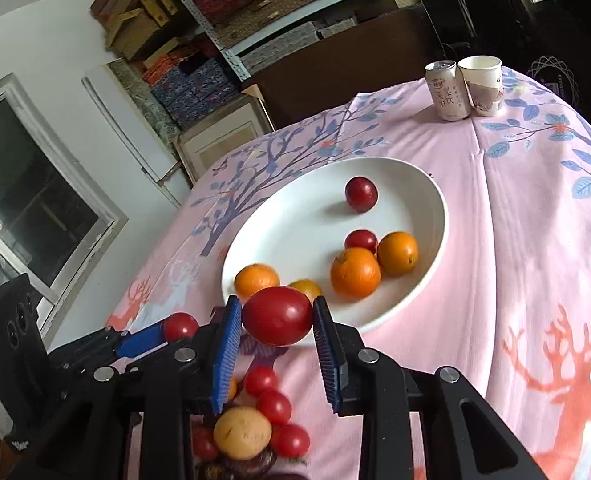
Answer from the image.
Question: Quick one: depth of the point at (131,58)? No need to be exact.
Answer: 117 cm

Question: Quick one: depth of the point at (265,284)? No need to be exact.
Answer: 27 cm

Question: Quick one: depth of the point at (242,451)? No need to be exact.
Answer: 15 cm

